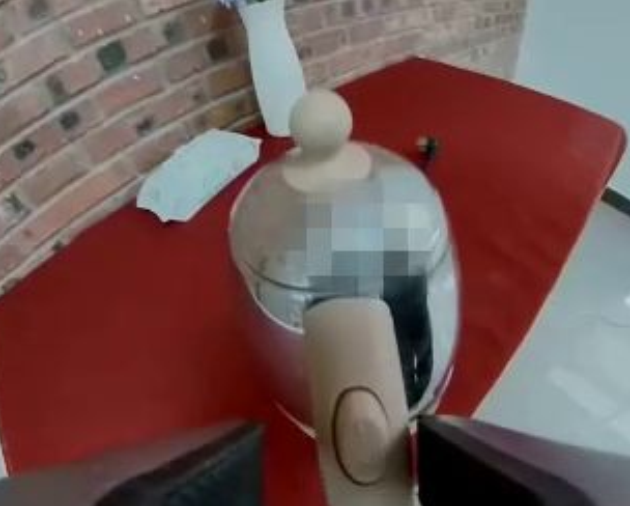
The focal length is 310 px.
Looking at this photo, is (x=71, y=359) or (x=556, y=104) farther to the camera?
(x=556, y=104)

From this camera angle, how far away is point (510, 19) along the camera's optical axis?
104.5 centimetres

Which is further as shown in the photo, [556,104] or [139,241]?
[556,104]

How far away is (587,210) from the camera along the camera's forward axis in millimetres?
352

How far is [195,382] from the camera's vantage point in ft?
0.983

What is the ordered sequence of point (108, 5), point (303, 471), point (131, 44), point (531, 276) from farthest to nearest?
point (131, 44) → point (108, 5) → point (531, 276) → point (303, 471)

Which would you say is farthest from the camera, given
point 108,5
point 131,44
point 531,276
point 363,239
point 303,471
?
point 131,44

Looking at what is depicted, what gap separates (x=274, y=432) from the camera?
0.257m

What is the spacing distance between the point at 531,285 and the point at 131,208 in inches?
24.64

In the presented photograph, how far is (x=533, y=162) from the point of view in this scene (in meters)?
0.434

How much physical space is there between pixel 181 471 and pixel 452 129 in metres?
0.613

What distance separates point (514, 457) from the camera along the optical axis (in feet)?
0.184

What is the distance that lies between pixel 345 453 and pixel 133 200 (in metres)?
0.592

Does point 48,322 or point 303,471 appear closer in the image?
point 303,471

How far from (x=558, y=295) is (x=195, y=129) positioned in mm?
1337

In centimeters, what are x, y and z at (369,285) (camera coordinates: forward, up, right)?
(11.5, -1.2, 2.1)

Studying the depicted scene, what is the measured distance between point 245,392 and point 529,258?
352 mm

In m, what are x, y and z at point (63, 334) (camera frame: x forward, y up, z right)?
(0.363, -0.110, -0.349)

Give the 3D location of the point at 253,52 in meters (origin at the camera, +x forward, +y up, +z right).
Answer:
(0.483, 0.342, -0.108)

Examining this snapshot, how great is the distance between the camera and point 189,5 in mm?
433

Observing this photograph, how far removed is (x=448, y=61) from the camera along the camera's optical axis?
943 mm

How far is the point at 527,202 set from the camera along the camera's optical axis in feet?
1.251

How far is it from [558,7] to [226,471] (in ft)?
6.065
